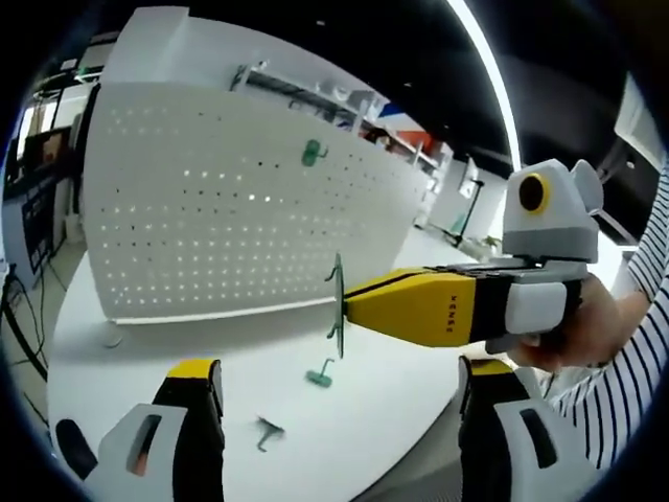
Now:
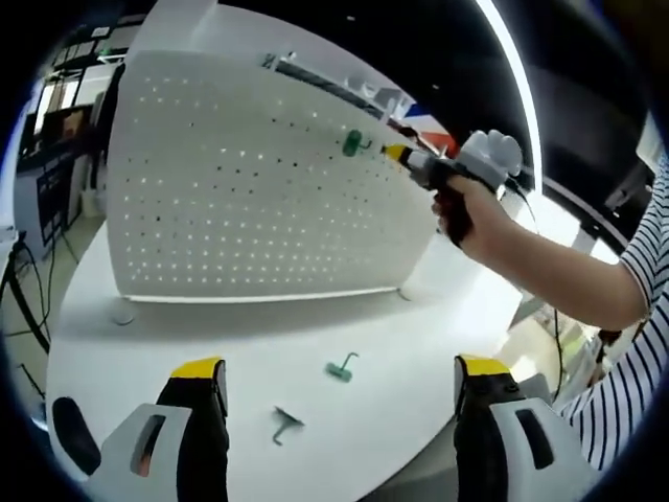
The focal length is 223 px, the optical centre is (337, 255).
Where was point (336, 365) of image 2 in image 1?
[315, 372]
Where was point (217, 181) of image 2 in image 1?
[188, 203]
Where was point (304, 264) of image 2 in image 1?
[278, 275]
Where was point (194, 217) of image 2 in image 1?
[168, 239]
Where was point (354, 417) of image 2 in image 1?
[338, 422]
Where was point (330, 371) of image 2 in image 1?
[311, 379]
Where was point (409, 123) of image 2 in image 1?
[383, 124]
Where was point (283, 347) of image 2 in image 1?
[264, 358]
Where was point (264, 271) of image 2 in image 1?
[239, 285]
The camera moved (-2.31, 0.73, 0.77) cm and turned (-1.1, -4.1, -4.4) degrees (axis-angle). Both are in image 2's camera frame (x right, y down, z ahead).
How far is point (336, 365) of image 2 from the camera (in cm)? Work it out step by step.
Match in image 1: (315, 372)
Lens distortion: too large to triangulate
Depth by eye ≈ 33.6 cm
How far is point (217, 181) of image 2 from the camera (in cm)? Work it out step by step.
Match in image 1: (188, 203)
Lens distortion: too large to triangulate
Depth by eye ≈ 24.9 cm
